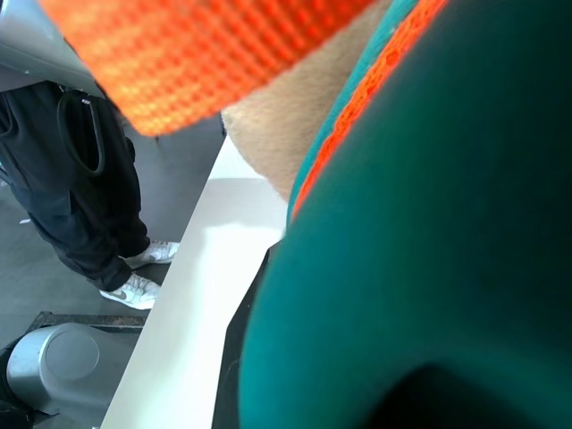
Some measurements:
Figure out whether the point at (99, 197) or the point at (255, 36) is nearer the camera. Tell me briefly.
It looks like the point at (255, 36) is nearer.
Figure out whether the point at (71, 183) or the point at (323, 271) is nearer the camera. Tell me briefly.
It looks like the point at (323, 271) is nearer.
Figure out whether the point at (99, 376) or the point at (513, 102) is nearer the camera. Tell me briefly.
It looks like the point at (513, 102) is nearer.
What's the z-distance of the point at (351, 316) from the camera? Tell me briefly.
Close to 6.2 cm.
Taking depth into account, what's the distance between the point at (351, 316) and the point at (71, 183)? Tell me briefly.
About 85.7 cm.
Taking depth into account, what's the distance between the point at (513, 102) and the point at (99, 197)? Tell me briefly.
It comes to 93.4 cm.
How far is the point at (255, 36) from the point at (323, 271)? Tell me briefly.
4.7 cm or so.
